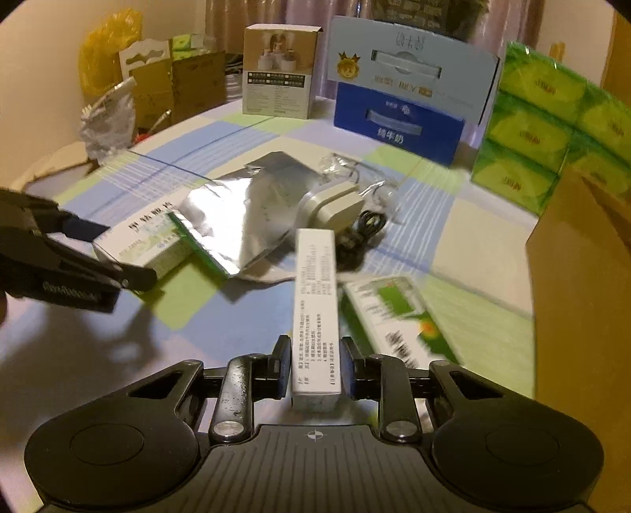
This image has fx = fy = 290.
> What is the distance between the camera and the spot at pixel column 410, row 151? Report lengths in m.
That's 0.445 m.
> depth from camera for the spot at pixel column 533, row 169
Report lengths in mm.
Its depth is about 331 mm.
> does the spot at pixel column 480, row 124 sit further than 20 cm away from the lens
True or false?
true
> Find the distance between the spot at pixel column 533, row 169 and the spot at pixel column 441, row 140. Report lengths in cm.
~15.7 cm
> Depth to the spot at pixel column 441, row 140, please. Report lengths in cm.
Looks like 40.7 cm.
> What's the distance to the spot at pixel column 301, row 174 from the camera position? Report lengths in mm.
That's 286 mm.
